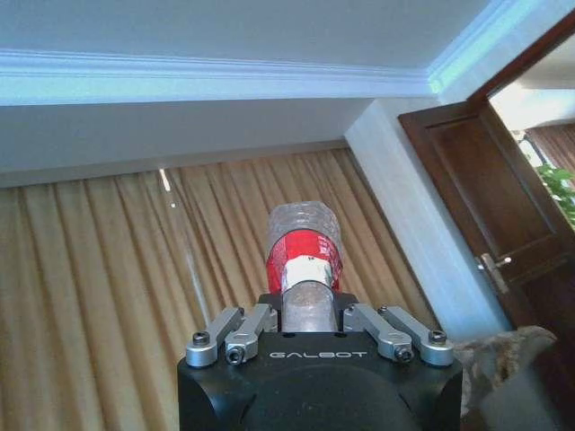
Depth to point (x=407, y=292), please. Answer in cm. A rough figure will do.
288 cm
So how far away from us is point (x=95, y=320) in this picture? Answer in cm. A rough figure will do.
190 cm
Where along the depth axis is point (x=216, y=21), counting from the camera? Answer in cm. A rough figure will do.
170 cm
distance camera point (x=72, y=298)
Answer in cm. A rough figure will do.
190 cm
Please compare point (x=113, y=189) and point (x=429, y=59) and say which is nearer to the camera.
point (x=113, y=189)
How much distance separates the camera from point (x=512, y=189)? Answer in cm. A rough figure will do.
230 cm
